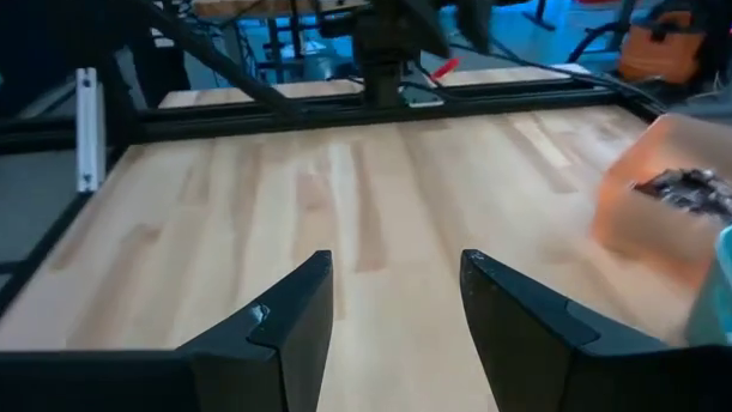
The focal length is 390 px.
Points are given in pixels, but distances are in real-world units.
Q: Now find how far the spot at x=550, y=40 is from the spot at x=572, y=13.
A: 0.57 meters.
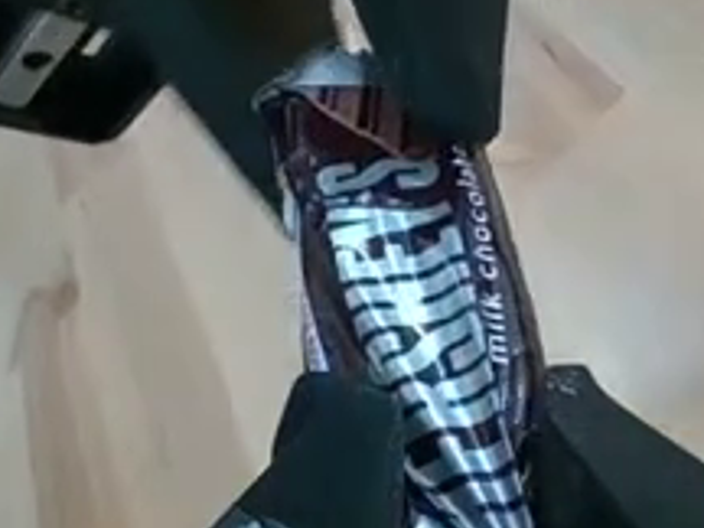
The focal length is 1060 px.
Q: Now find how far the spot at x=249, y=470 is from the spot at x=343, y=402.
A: 0.19 meters.
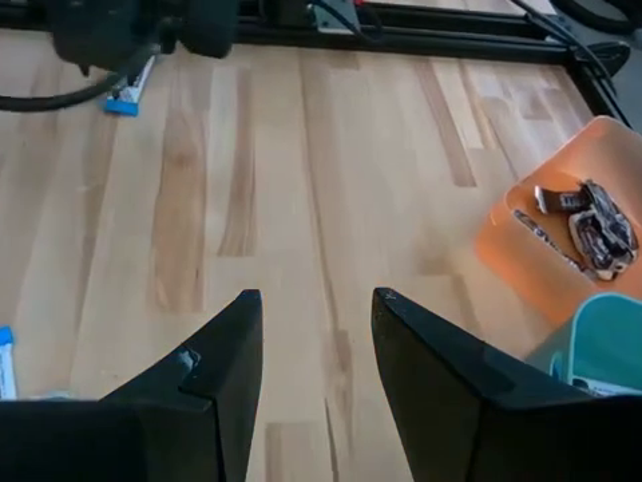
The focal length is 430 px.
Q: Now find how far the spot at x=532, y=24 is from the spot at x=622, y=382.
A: 0.45 meters.
